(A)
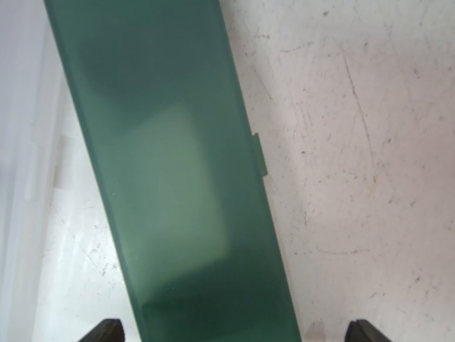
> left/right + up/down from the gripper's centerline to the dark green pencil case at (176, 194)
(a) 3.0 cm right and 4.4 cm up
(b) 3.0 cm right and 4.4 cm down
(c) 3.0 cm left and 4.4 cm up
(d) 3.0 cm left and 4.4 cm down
(c)
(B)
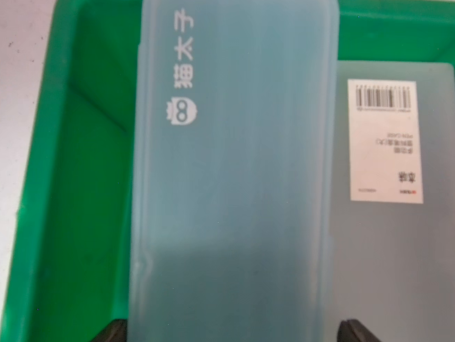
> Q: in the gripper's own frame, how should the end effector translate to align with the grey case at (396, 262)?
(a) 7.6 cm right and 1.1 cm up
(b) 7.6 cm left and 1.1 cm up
(a)
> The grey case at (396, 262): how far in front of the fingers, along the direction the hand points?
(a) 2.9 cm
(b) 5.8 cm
(a)
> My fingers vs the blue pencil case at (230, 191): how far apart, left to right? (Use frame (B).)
0.5 cm left.
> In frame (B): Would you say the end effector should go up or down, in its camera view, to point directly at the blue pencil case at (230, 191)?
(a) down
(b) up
(b)
